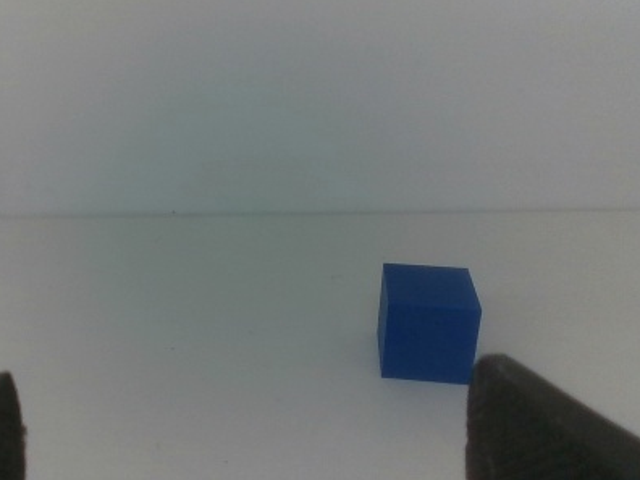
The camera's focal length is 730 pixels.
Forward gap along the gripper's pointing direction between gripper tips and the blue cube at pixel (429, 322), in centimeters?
26.4
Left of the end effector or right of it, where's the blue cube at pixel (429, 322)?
right
